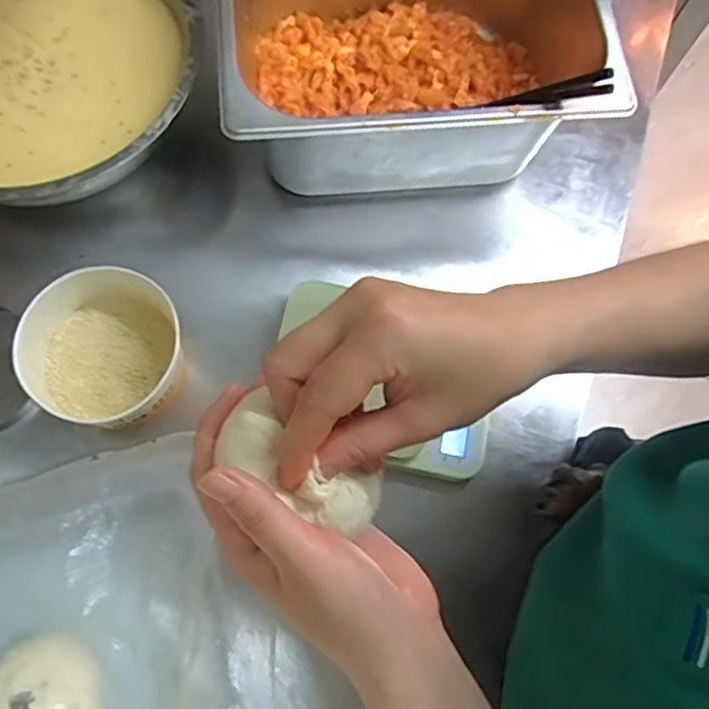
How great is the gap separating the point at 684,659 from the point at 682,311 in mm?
166

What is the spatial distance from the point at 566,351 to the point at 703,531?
89 millimetres

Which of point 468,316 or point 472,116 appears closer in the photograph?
point 468,316

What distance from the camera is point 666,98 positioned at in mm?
1647

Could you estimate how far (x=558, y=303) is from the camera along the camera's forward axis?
30.4cm

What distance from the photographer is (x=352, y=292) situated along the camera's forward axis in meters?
0.26

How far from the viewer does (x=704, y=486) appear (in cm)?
30.1

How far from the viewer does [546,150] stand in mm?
677

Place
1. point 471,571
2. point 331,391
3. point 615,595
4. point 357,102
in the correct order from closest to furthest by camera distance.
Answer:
1. point 331,391
2. point 615,595
3. point 471,571
4. point 357,102

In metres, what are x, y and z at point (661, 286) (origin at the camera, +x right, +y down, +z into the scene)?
(0.153, -0.034, 0.335)

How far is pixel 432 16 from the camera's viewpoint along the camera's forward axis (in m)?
0.68

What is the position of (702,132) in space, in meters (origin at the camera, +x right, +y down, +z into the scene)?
(0.848, -0.547, 1.651)

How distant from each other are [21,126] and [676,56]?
1.03m

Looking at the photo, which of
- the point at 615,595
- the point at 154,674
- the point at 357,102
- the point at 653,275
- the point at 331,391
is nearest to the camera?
the point at 331,391

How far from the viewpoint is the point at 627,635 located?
270 mm

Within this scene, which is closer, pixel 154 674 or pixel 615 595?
pixel 615 595

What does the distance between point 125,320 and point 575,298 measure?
394 mm

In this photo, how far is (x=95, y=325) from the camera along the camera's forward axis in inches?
21.83

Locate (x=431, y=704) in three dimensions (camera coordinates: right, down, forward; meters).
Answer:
(0.031, 0.144, 0.268)

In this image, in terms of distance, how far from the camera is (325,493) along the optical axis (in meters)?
0.27

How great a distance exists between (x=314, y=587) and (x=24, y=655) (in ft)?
1.08

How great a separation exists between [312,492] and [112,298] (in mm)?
371

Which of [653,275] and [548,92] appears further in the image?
[548,92]
